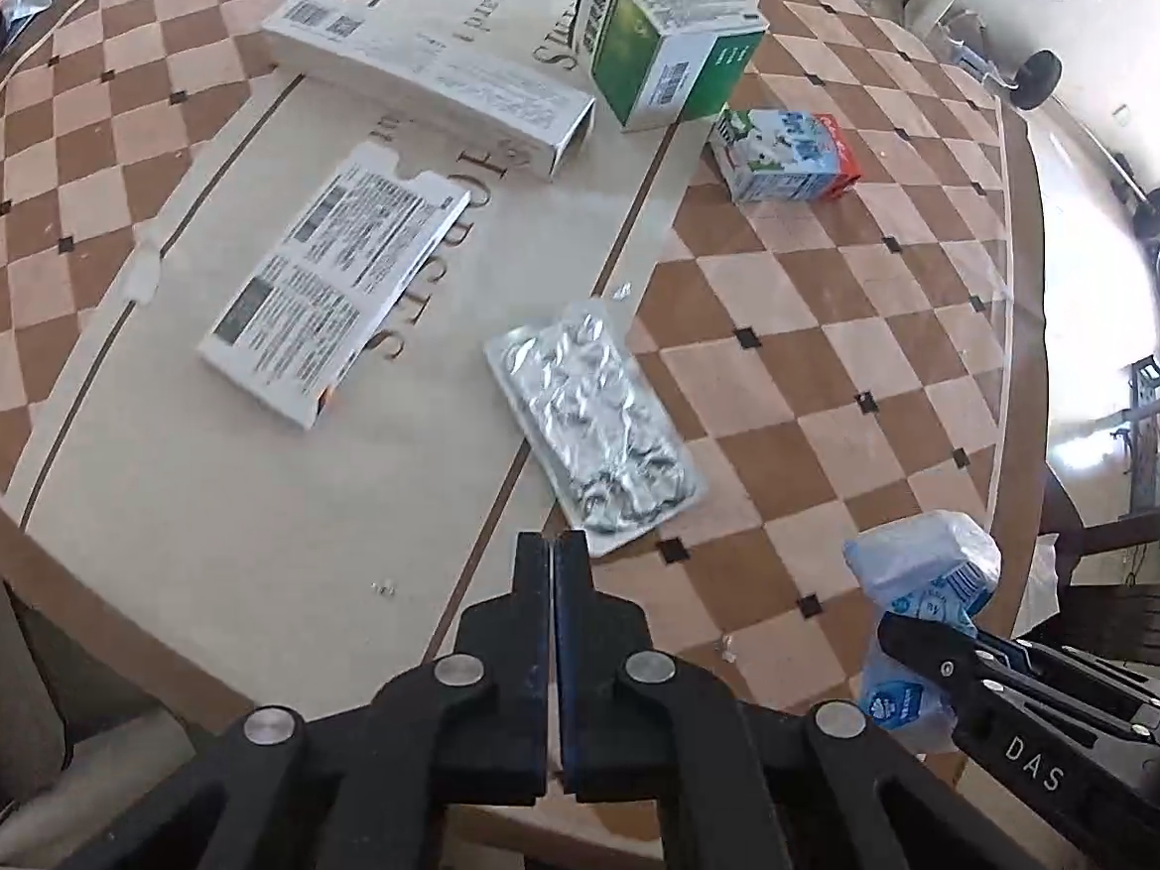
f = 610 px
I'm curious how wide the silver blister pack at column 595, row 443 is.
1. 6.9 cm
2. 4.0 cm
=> 1
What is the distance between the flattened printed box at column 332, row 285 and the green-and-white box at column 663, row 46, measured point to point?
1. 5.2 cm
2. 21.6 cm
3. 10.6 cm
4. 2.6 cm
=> 2
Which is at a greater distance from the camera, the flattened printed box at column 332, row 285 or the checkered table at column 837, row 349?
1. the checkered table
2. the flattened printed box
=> 1
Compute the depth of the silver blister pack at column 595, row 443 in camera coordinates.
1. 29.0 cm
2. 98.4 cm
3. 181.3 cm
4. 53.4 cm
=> 1
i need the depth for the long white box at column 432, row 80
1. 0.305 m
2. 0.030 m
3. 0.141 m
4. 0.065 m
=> 1
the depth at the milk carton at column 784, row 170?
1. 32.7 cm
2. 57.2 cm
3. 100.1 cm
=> 1
